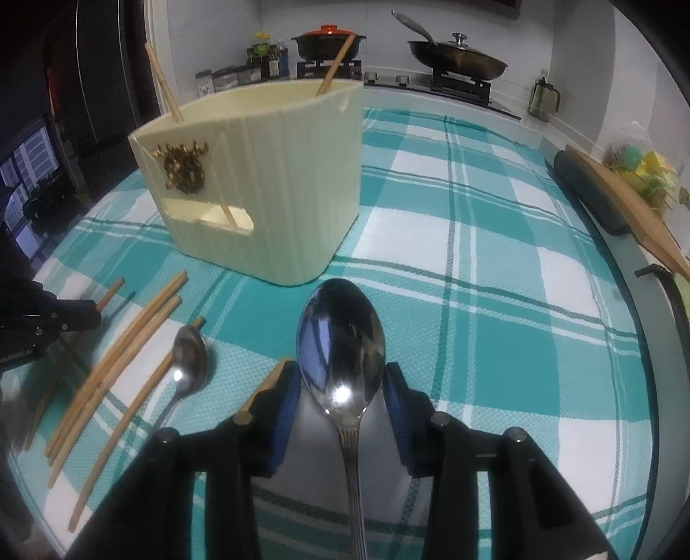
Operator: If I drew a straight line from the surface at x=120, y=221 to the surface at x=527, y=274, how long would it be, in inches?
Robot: 19.5 inches.
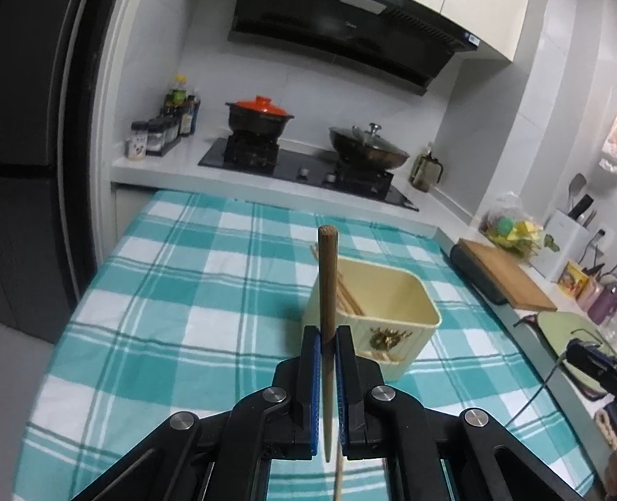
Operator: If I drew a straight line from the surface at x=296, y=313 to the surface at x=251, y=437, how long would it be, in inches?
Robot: 17.2 inches.
